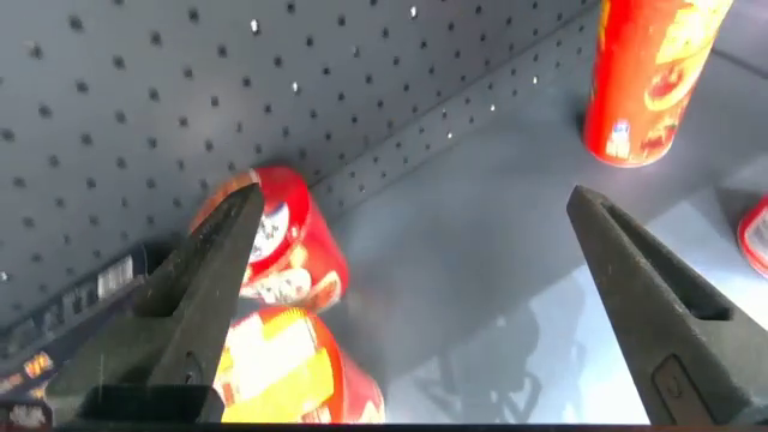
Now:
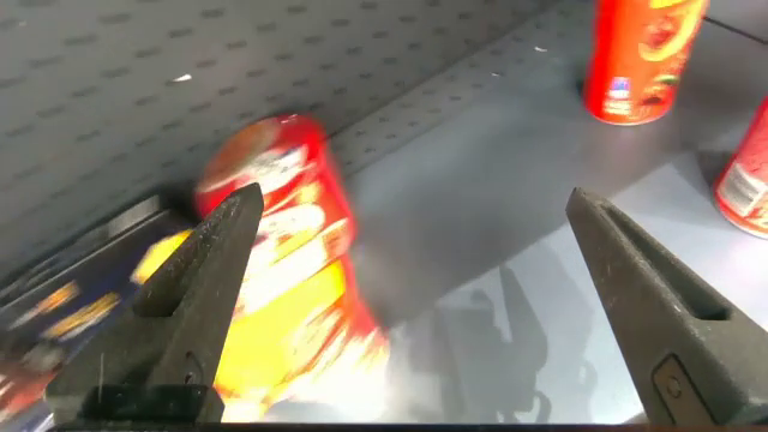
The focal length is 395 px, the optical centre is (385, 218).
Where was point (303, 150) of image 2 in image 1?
[289, 210]
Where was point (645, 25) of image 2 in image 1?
[649, 78]
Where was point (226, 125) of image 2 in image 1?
[211, 177]
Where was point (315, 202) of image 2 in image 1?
[303, 265]
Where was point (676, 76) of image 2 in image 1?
[678, 120]
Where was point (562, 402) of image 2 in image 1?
out of view
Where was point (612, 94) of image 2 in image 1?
[613, 136]
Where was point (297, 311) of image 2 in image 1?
[287, 401]
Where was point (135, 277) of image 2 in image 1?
hidden
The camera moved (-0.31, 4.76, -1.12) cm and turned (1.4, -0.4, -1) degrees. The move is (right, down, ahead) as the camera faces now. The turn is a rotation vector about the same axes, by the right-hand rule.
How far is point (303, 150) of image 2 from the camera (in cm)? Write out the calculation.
In image 1: (289, 210)
Lens distortion: small
With the camera's turn undone = (289, 210) rotated by (-1.4, 0.4, 1) degrees = (292, 218)
Parallax in y = 218 - 150 = 68 px
Pixels from centre = 218 - 218 = 0 px
Depth = (focal length * move down - pixels from centre * move ahead) / parallax = (395 * 4.76 - 0 * (-1.12)) / 68 = (1880.2 - 0) / 68 = 1880.2 / 68 = 27.7 cm
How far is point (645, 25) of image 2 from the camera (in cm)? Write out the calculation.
In image 1: (649, 78)
Lens distortion: small
With the camera's turn undone = (649, 78) rotated by (-1.4, 0.4, 1) degrees = (653, 93)
Parallax in y = 93 - 25 = 68 px
Pixels from centre = 93 - 218 = -125 px
Depth = (focal length * move down - pixels from centre * move ahead) / parallax = (395 * 4.76 - (-125) * (-1.12)) / 68 = (1880.2 - 140) / 68 = 1740.2 / 68 = 25.6 cm
